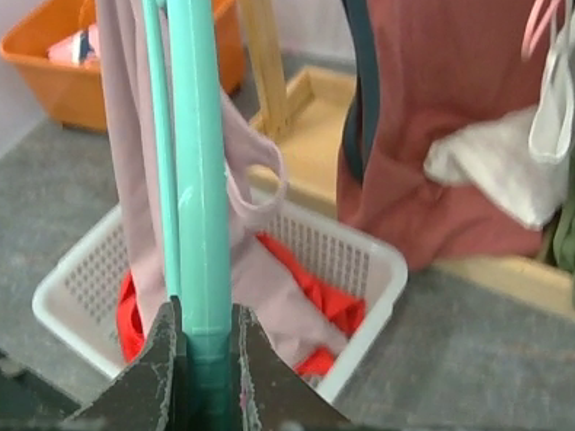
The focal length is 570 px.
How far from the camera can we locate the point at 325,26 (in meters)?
1.005

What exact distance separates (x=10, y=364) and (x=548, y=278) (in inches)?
24.83

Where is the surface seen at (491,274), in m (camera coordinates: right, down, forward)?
(0.221, 0.065, 0.648)

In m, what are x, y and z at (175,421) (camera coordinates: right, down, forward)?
(-0.014, 0.027, 0.071)

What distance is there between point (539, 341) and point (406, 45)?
1.092 ft

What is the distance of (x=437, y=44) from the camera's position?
593mm

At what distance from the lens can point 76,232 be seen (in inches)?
32.46

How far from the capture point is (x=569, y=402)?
0.573 m

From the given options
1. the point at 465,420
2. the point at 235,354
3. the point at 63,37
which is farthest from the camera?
the point at 63,37

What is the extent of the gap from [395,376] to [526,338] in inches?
5.60

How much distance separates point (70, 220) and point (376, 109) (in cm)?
52.5

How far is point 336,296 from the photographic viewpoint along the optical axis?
628 mm

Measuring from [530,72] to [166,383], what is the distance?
26.50 inches

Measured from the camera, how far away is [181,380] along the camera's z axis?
0.291 ft

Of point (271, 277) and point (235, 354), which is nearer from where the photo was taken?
point (235, 354)

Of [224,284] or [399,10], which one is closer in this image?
[224,284]

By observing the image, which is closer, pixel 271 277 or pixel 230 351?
pixel 230 351

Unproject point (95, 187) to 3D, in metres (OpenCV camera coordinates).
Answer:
(-0.308, -0.046, 0.887)

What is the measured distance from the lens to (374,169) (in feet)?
1.884

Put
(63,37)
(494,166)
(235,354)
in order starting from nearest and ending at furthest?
1. (235,354)
2. (494,166)
3. (63,37)

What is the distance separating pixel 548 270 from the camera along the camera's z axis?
610mm

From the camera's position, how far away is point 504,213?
62.5cm

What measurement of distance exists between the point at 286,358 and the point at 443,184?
261 millimetres
